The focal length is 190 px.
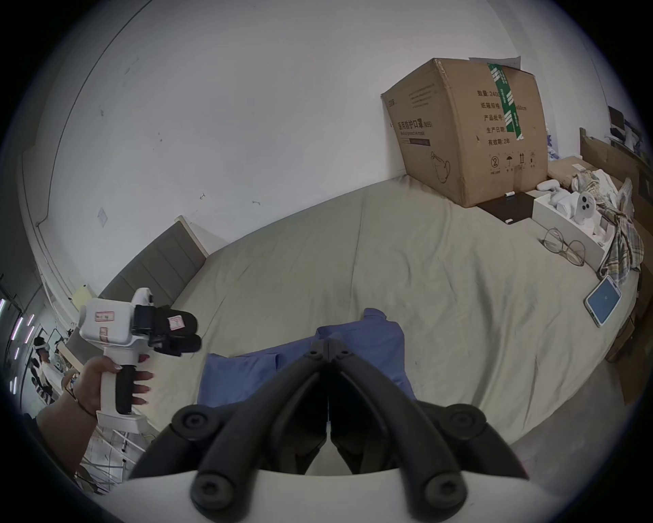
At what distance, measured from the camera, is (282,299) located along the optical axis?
1.707 ft

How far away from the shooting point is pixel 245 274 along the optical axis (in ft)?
2.469

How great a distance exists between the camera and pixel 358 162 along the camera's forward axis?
1.007 meters

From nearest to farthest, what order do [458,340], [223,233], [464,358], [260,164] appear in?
1. [464,358]
2. [458,340]
3. [260,164]
4. [223,233]

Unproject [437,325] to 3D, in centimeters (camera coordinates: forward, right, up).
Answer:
(29.2, 19.6, -11.1)

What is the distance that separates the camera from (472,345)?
0.234 m

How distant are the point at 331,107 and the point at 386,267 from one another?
3.049ft

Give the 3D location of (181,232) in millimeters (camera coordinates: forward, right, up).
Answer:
(1113, -1026, 207)

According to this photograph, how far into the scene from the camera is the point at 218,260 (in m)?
1.077

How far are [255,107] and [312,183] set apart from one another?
575 mm

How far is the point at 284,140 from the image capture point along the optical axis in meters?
0.929

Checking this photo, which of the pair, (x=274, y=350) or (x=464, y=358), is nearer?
(x=464, y=358)

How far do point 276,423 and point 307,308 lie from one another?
0.414 metres

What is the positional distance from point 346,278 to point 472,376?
35.9cm

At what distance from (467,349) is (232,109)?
54.48 inches

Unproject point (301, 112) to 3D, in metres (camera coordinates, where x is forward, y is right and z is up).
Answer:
(0.840, -0.137, 0.811)

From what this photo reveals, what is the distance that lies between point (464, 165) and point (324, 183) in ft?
2.562

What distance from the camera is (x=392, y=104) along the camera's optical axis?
72.5cm

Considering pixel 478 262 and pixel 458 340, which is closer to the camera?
pixel 458 340

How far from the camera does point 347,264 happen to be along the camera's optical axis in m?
0.532

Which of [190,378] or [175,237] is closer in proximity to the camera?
[190,378]

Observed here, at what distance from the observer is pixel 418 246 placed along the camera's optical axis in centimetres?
47.5

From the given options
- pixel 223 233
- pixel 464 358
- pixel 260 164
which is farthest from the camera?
pixel 223 233
